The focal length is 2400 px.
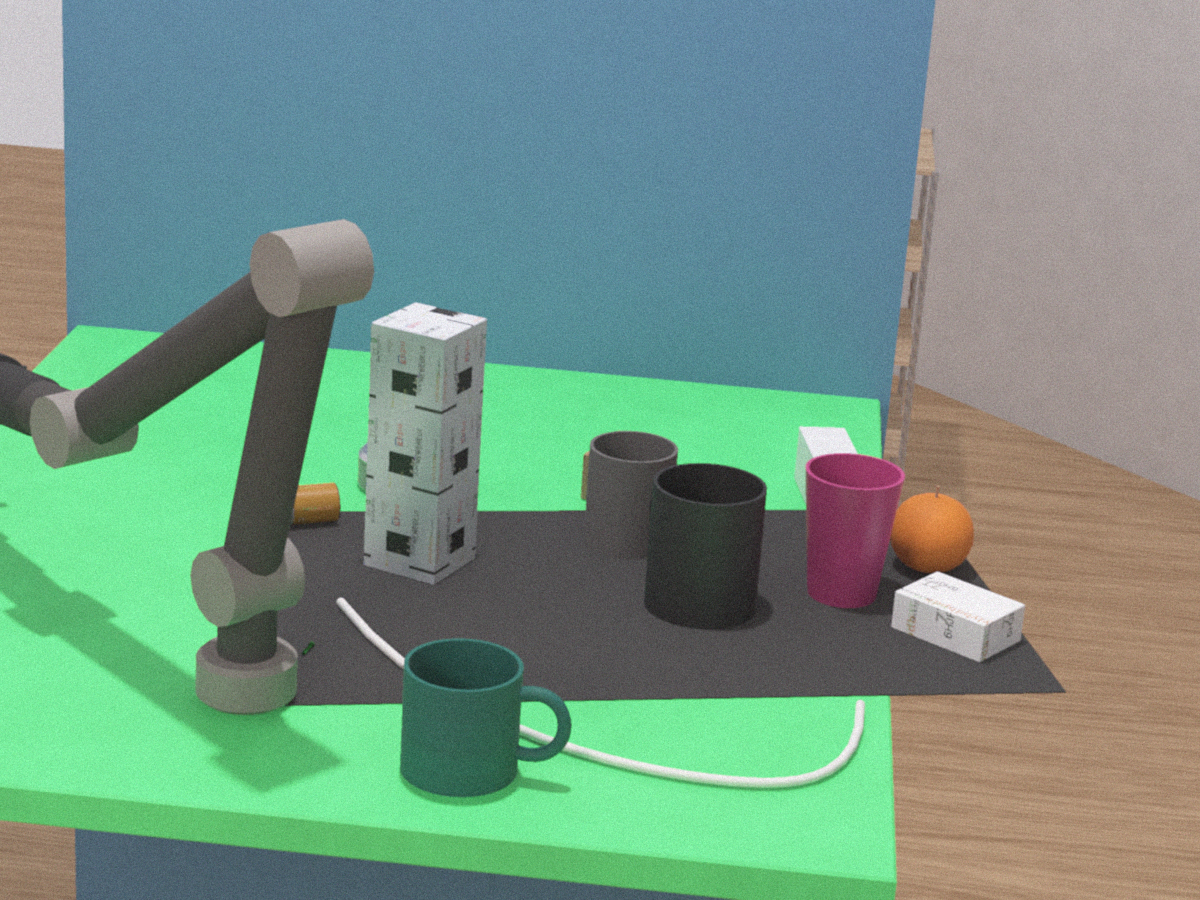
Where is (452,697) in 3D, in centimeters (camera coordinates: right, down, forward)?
(-9.8, 16.4, 159.2)

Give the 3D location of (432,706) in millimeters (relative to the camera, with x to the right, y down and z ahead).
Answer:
(-112, 171, 1599)

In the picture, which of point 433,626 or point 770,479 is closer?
point 433,626

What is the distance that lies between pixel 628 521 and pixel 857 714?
322 millimetres

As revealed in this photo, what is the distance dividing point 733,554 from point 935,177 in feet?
6.340

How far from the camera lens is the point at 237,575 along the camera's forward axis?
1667 millimetres

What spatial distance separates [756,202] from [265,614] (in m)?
0.862

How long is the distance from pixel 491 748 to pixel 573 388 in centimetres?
83.6

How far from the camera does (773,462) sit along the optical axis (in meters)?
2.247

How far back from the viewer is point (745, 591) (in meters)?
1.894

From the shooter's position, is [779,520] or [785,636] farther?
[779,520]

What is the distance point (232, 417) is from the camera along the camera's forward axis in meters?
2.266

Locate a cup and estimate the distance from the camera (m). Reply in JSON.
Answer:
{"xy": [849, 525], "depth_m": 1.911}

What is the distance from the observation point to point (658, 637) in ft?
6.138

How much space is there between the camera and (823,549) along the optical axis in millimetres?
1930

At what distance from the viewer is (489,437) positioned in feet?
7.416

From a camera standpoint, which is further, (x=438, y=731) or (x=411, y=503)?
(x=411, y=503)

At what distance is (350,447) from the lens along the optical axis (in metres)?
2.213
